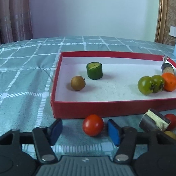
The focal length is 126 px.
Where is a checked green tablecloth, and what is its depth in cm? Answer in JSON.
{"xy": [4, 79], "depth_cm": 26.0}
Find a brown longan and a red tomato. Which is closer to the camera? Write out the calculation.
Brown longan: at (78, 83), depth ≈ 21.7 cm
Red tomato: at (93, 125), depth ≈ 14.4 cm
Compare the depths: 14.4 < 21.7
Closer to the camera: red tomato
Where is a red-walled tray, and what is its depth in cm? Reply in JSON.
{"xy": [106, 106], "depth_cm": 16.3}
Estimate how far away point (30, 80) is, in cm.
25.4
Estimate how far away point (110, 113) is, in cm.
17.2
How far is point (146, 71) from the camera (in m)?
0.300
